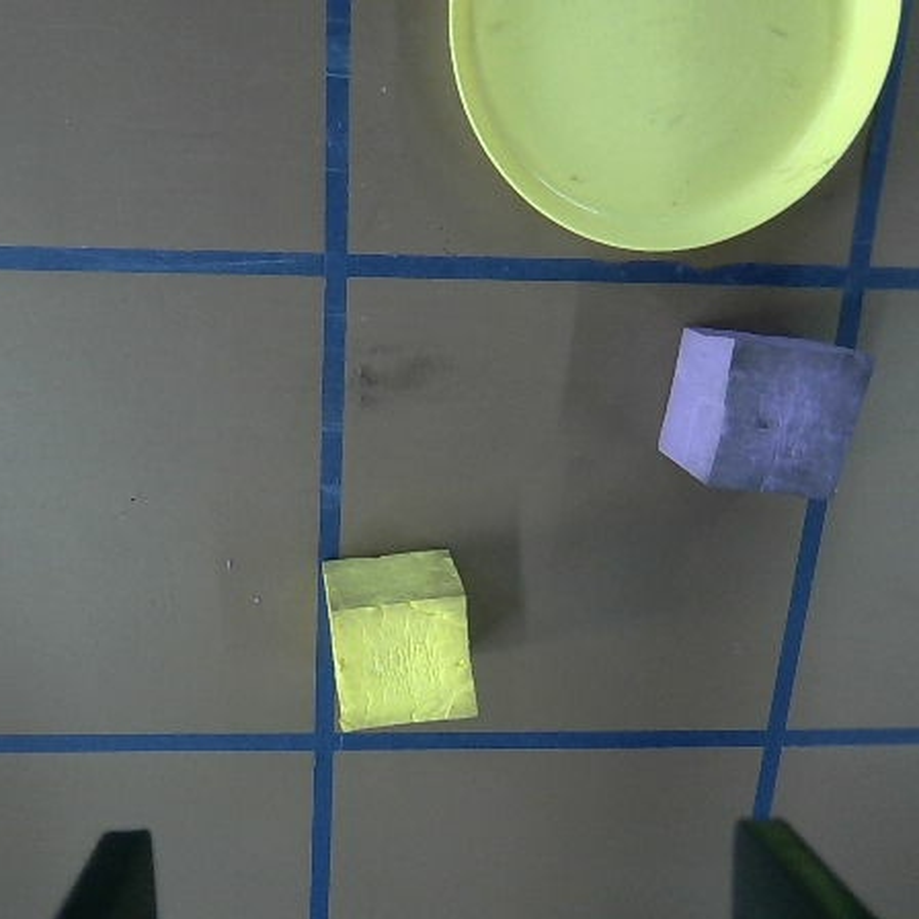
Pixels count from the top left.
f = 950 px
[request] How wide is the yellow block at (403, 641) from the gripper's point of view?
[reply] about 0.058 m
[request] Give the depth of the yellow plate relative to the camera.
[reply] about 0.400 m
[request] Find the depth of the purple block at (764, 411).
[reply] about 0.385 m
